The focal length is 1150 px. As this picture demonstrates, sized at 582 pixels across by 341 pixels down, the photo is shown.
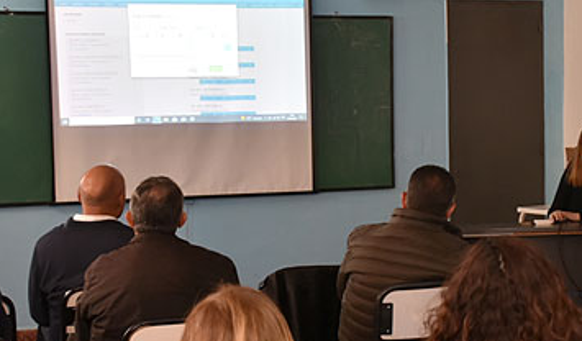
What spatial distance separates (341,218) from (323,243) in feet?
0.70

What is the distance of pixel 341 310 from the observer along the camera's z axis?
4368 mm

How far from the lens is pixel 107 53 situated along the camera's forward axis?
7.27m

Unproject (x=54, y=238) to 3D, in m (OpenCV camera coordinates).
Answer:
(-0.92, 0.27, 4.64)

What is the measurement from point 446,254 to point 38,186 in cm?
374

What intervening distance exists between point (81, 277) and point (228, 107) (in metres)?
3.06

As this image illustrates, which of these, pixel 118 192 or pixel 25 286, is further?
pixel 25 286

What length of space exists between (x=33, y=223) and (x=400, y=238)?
3.69 m

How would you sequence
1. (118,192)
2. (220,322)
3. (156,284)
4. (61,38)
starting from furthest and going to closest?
(61,38) > (118,192) > (156,284) > (220,322)

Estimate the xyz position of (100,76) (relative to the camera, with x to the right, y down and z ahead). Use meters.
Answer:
(-1.16, -0.58, 7.28)

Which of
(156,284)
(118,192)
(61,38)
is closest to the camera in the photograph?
(156,284)

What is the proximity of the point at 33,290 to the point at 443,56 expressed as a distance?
13.6 ft

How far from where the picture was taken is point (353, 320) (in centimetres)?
425

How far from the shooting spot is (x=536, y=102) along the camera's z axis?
821 centimetres

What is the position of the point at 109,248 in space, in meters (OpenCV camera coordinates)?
(-0.71, 0.31, 4.62)

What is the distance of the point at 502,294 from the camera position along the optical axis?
2.31 metres

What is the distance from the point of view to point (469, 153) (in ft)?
26.5

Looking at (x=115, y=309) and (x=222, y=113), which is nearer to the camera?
(x=115, y=309)

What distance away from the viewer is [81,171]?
24.0 ft

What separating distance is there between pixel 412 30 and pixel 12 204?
2878mm

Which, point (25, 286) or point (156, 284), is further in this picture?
point (25, 286)

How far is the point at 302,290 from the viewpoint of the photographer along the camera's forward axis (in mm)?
4739

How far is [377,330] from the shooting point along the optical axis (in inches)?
157
